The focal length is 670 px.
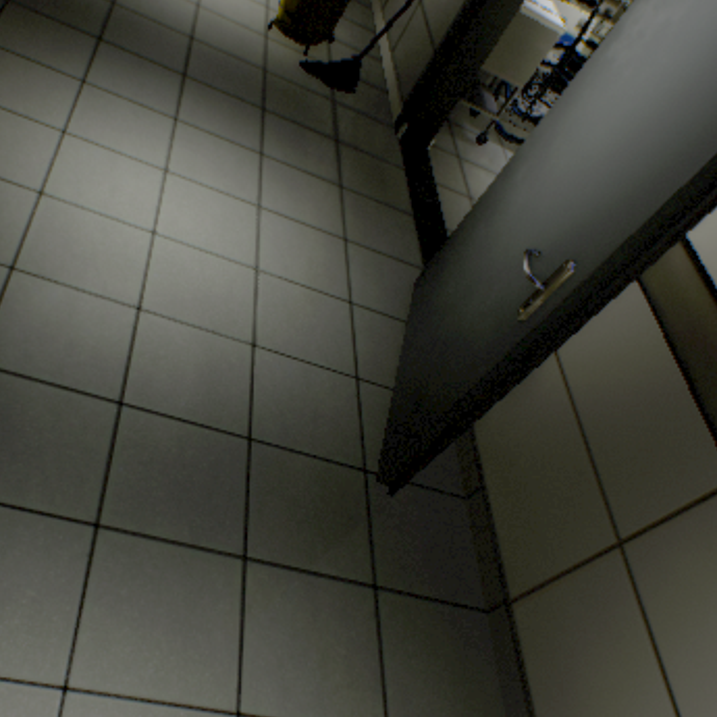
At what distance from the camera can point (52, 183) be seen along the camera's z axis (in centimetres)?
284

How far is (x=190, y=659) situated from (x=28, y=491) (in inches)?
28.1

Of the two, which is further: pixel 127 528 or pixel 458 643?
pixel 458 643

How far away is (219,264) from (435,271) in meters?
1.07

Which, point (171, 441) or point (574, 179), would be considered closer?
point (171, 441)

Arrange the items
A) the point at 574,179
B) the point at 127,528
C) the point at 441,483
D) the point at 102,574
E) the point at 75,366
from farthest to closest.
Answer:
1. the point at 441,483
2. the point at 574,179
3. the point at 75,366
4. the point at 127,528
5. the point at 102,574

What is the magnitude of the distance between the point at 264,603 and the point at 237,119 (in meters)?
2.92

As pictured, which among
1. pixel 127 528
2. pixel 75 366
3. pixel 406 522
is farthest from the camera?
pixel 406 522

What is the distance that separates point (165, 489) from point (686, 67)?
1953 mm

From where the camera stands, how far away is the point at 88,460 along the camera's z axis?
6.74ft

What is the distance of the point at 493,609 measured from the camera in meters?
2.49

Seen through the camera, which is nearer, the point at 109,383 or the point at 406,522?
the point at 109,383

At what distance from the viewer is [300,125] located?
4.30m

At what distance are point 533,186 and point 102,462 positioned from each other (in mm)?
1914

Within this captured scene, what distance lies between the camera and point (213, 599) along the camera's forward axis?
6.45ft

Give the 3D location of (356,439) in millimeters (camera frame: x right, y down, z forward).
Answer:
(-24, 344, 2764)

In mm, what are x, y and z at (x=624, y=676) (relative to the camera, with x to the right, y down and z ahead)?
(753, 927, 1979)

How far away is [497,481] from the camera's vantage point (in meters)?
2.76

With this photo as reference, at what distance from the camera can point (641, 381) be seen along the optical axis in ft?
7.64

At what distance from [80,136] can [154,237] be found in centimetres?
70

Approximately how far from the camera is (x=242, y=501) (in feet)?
7.44

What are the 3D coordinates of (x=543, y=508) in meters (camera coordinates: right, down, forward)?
(0.64, 0.55, 2.49)

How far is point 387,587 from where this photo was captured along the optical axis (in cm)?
235
